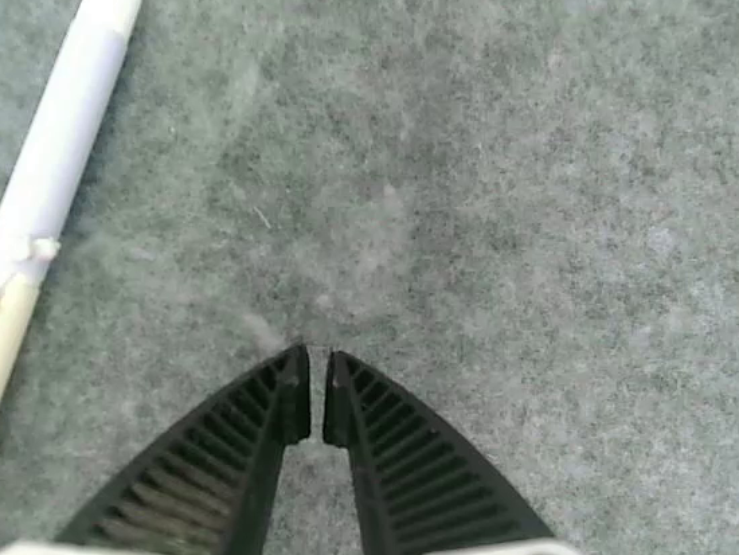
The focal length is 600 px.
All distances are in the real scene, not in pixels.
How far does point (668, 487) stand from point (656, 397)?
25 millimetres

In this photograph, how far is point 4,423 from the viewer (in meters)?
0.12

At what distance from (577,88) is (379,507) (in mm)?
138

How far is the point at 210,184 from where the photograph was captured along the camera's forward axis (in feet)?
0.47

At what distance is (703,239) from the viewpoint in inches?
7.26

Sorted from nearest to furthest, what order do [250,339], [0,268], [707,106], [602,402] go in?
[0,268]
[250,339]
[602,402]
[707,106]

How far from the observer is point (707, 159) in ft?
0.62

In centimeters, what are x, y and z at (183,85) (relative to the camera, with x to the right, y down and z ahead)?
(-4.4, -4.5, 14.3)

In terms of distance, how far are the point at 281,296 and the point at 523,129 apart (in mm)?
83

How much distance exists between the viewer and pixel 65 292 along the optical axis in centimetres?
13.0

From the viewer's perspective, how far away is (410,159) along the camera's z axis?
6.23 inches

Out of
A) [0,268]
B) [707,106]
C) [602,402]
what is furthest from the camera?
[707,106]

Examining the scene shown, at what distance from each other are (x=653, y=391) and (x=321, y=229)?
0.345 feet

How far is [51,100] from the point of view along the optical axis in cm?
12.6

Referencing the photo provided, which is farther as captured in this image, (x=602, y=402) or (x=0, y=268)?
(x=602, y=402)

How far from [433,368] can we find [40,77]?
114mm

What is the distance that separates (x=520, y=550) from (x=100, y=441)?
0.304 ft

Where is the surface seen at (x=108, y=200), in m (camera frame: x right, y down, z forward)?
(-0.058, -0.017, 0.135)

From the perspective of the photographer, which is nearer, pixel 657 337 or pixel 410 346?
pixel 410 346

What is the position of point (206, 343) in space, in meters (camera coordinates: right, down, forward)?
(-0.037, 0.015, 0.138)

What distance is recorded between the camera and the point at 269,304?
143mm

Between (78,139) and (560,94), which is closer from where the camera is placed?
(78,139)

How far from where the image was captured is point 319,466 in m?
0.14
